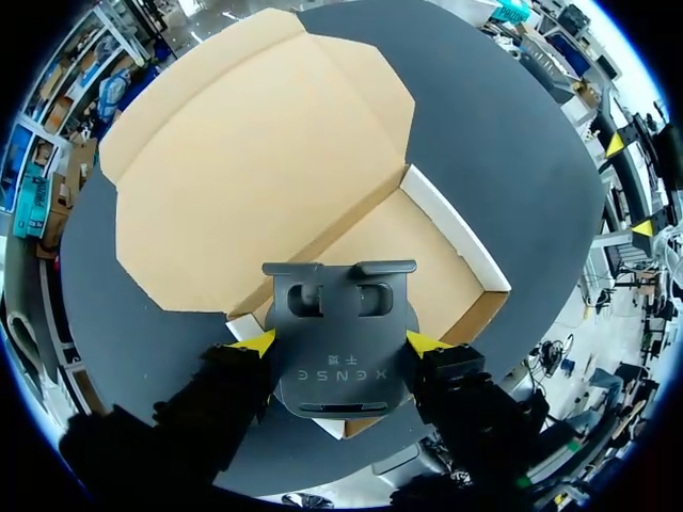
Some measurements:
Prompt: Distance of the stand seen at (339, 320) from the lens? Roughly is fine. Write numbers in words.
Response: Eighty-nine millimetres

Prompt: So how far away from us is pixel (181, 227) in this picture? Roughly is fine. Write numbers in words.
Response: One hundred twenty-four millimetres

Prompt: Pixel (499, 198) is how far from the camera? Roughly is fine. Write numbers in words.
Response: Two hundred millimetres

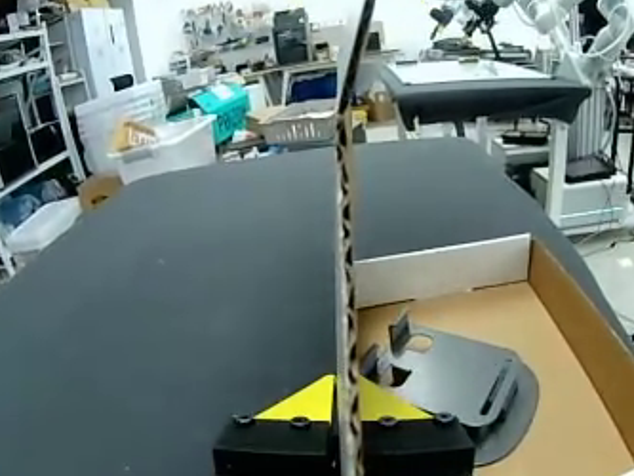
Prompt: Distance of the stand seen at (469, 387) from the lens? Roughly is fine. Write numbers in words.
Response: One hundred sixty-six millimetres

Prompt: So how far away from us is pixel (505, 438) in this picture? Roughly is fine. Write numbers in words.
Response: One hundred fifty-two millimetres

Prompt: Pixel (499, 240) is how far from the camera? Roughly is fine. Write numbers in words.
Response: Two hundred forty-three millimetres

